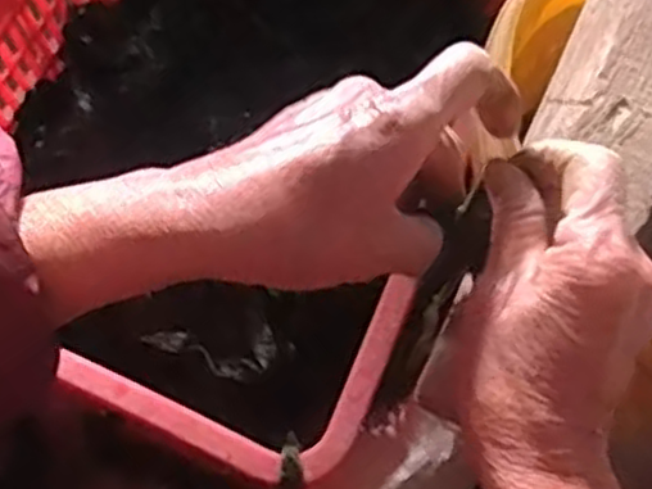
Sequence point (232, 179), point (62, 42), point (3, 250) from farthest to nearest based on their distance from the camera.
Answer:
point (62, 42), point (232, 179), point (3, 250)

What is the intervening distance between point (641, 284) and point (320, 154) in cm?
11.7

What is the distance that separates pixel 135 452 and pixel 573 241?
0.537m

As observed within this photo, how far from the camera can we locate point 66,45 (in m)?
0.707

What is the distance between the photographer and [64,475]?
2.468ft

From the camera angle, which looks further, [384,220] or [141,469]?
[141,469]

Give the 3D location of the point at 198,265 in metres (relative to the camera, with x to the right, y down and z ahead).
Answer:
(-0.044, 0.007, 0.312)

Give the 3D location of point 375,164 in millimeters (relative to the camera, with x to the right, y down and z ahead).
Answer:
(17, -28, 316)

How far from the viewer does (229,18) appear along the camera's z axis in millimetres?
776

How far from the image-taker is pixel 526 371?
31.7cm

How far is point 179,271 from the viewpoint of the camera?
0.312m

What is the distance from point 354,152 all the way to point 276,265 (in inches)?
1.90

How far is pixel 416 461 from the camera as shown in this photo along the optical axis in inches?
20.52

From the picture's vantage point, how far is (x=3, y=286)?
28.6cm

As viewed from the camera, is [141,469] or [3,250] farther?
[141,469]

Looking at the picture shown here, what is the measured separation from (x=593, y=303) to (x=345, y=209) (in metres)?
0.089

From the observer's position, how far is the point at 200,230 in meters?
0.303

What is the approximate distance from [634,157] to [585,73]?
0.049 meters

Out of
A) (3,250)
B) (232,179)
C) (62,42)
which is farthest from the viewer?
(62,42)

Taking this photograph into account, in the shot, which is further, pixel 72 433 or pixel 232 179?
pixel 72 433

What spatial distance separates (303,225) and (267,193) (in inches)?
0.67

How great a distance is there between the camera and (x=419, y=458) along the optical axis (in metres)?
0.521

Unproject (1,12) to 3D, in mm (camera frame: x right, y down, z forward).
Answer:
(-228, -163, 618)
